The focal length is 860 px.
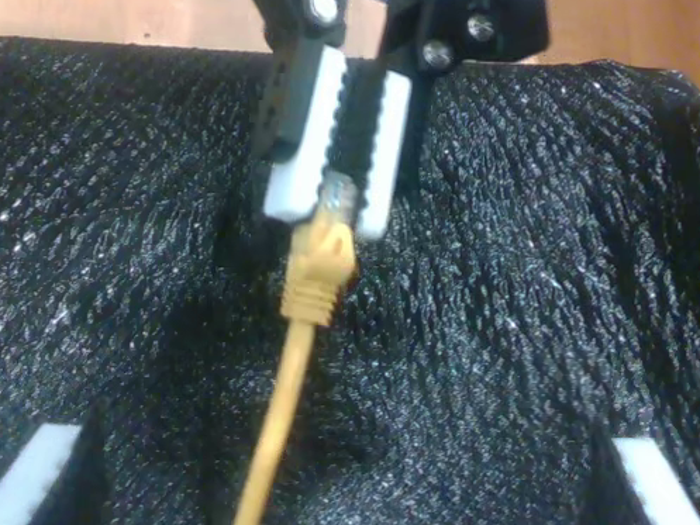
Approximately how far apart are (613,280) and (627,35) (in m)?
1.17

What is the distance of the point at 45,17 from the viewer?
0.62m

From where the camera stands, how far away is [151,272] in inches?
18.76

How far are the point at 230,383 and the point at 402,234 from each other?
130 mm

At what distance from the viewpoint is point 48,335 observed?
0.46 meters

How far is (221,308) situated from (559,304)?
0.642 feet

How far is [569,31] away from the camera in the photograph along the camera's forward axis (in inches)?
60.46

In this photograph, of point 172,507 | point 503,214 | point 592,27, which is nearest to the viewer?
point 172,507

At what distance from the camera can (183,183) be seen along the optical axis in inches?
19.22

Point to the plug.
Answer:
(320, 256)

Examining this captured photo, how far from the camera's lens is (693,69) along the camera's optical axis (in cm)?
153.4

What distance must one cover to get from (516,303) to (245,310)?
0.16 meters

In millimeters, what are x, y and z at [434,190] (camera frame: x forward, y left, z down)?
(508, -50, -43)

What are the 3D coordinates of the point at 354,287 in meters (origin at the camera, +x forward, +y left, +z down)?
(0.493, -0.002, 0.015)

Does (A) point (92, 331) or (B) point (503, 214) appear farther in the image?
(B) point (503, 214)

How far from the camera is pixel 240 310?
480 mm

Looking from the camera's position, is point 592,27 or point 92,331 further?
point 592,27

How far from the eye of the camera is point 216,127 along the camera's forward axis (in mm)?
498
